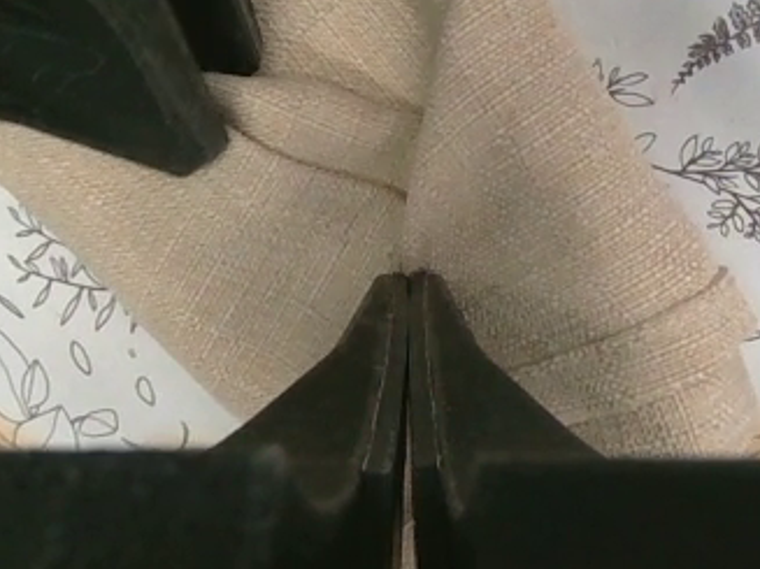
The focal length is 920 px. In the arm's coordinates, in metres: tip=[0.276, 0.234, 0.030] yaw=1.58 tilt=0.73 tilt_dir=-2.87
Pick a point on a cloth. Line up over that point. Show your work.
Cloth: at (426, 124)
Spot straight below the gripper: (433, 269)
Offset right in the image ≈ 0.003 m
Offset up in the image ≈ 0.029 m
Image right, in the arm's axes = (cos(yaw), sin(yaw)) = (cos(1.58), sin(1.58)) = (-0.009, 1.000)
Image up, in the arm's axes = (-sin(yaw), cos(yaw)) = (-1.000, -0.009)
Move = offset right × image right + offset up × image up = 0.003 × (-0.009, 1.000) + 0.029 × (-1.000, -0.009) = (-0.029, 0.003) m
Target = tip + move = (0.276, 0.234) + (-0.029, 0.003) = (0.247, 0.237) m
Distance to move = √((-0.029)² + 0.003²) = 0.029 m
Lined up already (within 0.02 m)? 0.029 ≥ 0.02, so no
